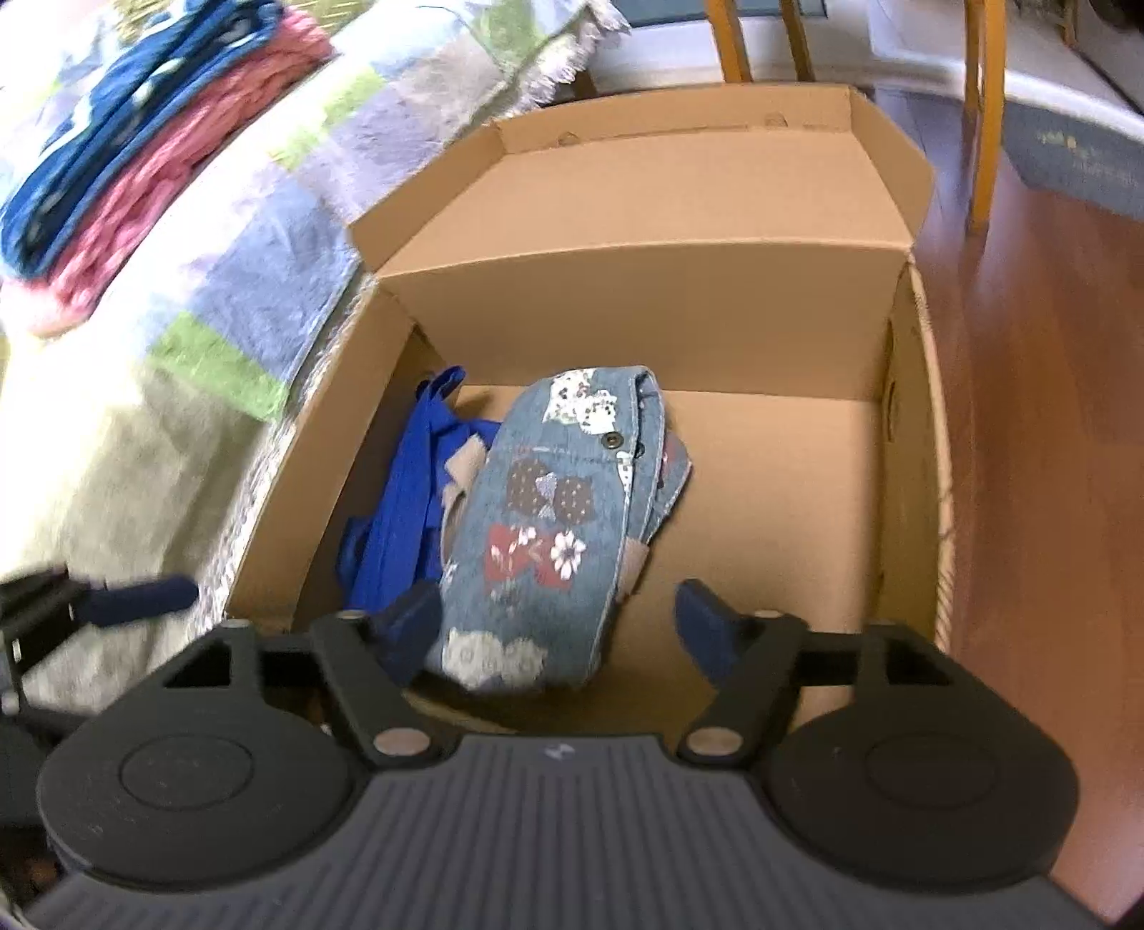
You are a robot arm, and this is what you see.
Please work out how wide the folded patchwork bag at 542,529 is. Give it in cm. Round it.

10

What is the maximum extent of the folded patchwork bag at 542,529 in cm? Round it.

17

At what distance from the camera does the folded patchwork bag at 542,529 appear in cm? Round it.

25

